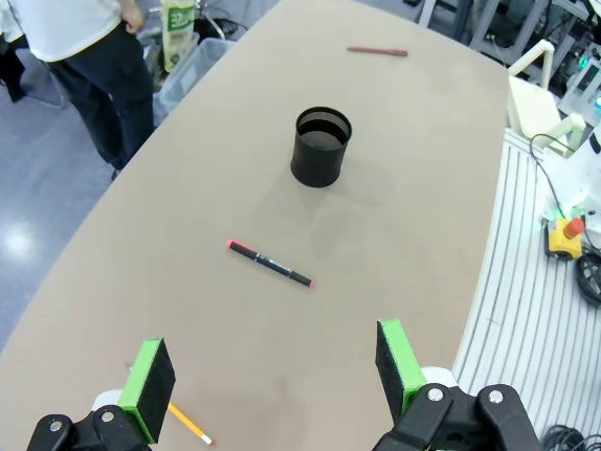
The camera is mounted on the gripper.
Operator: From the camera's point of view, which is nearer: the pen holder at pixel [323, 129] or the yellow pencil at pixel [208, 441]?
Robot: the yellow pencil
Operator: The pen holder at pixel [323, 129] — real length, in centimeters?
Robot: 12.6 centimeters
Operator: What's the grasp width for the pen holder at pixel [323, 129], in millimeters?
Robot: 73 millimeters
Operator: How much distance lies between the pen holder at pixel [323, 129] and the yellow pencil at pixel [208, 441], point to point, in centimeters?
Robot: 47.4 centimeters
